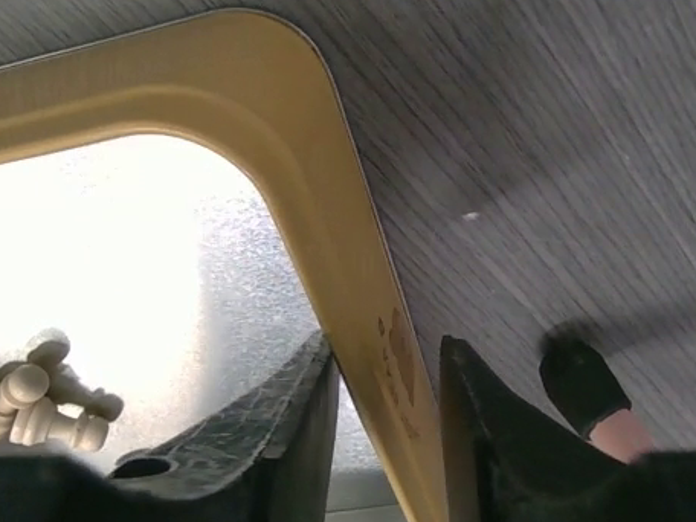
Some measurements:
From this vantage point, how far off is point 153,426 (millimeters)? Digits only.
234
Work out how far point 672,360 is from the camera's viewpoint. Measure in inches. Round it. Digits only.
8
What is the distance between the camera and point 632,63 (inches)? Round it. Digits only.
6
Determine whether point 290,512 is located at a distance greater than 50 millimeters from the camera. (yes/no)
yes
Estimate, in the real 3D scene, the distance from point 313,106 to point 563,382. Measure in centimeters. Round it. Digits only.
11
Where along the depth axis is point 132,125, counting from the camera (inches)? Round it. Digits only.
4
